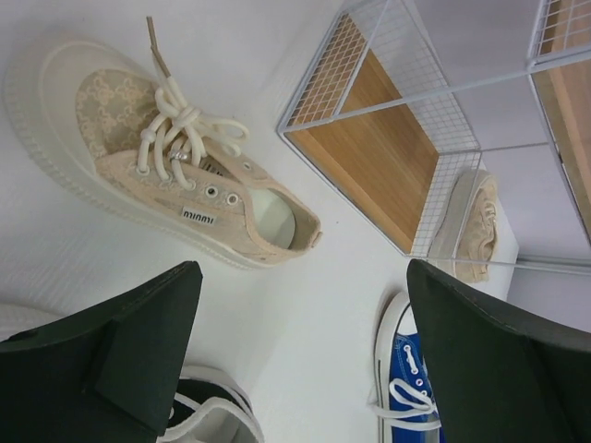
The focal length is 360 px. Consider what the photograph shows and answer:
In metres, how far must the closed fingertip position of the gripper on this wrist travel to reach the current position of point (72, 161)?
0.18

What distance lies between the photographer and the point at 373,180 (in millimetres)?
484

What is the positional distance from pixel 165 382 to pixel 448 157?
25.49 inches

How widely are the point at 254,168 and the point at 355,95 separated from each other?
0.775 ft

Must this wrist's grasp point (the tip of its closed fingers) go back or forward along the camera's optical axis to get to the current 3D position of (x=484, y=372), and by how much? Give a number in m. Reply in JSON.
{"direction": "back", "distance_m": 0.065}

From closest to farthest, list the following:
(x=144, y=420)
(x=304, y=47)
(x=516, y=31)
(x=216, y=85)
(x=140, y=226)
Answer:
(x=144, y=420)
(x=140, y=226)
(x=216, y=85)
(x=304, y=47)
(x=516, y=31)

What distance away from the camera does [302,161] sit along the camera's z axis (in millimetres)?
414

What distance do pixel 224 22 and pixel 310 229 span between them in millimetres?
214

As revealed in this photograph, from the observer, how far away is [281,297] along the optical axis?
0.40m

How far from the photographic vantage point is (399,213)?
0.53m

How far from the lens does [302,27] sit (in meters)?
0.41

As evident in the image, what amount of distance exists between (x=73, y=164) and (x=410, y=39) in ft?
1.56

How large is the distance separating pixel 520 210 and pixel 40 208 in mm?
927

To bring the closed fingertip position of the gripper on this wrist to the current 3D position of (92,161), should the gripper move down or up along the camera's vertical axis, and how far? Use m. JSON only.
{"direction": "up", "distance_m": 0.059}

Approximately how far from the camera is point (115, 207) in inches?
10.77

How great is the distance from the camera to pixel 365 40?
17.27 inches

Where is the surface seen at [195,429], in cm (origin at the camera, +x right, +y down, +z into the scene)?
(-8.8, 17.5, 30.1)

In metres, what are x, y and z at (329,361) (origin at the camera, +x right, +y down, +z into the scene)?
(0.037, 0.175, 0.453)

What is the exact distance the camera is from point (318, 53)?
0.42 metres

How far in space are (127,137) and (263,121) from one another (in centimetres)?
16.0

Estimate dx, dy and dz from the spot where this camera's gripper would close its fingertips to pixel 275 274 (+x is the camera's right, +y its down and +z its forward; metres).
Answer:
(-0.027, 0.038, 0.242)

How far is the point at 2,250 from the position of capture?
235 mm

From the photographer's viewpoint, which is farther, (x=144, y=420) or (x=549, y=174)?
(x=549, y=174)

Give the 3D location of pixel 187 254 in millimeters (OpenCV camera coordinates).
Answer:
(-100, 29, 322)

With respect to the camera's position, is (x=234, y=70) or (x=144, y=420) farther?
(x=234, y=70)

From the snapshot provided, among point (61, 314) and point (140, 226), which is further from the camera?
point (140, 226)

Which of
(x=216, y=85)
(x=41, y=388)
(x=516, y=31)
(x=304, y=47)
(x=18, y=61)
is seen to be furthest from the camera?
(x=516, y=31)
